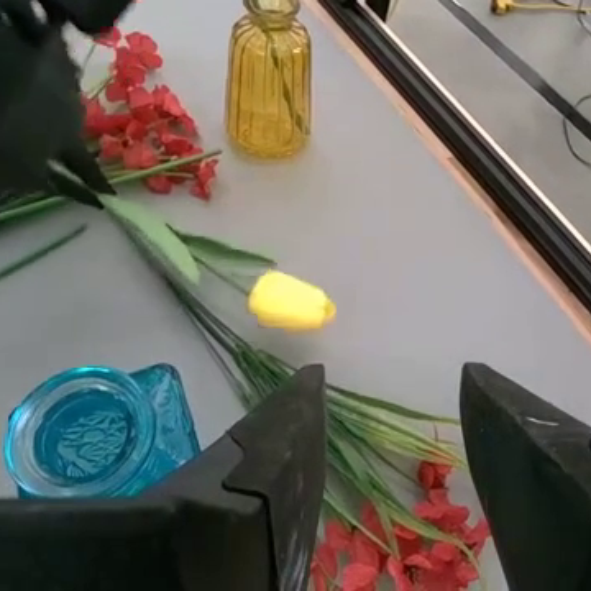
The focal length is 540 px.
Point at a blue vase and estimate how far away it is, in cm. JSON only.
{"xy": [99, 432], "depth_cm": 17.8}
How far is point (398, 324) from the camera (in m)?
0.361
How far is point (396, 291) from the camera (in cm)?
37.4
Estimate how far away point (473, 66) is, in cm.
218.4
